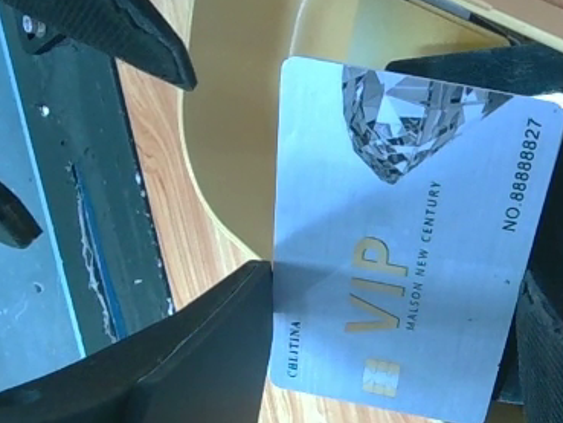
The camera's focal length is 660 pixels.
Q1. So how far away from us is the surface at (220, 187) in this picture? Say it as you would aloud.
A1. nine inches

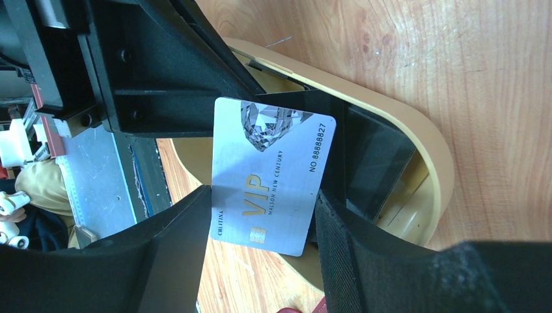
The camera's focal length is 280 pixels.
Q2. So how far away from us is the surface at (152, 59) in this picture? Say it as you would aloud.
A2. five inches

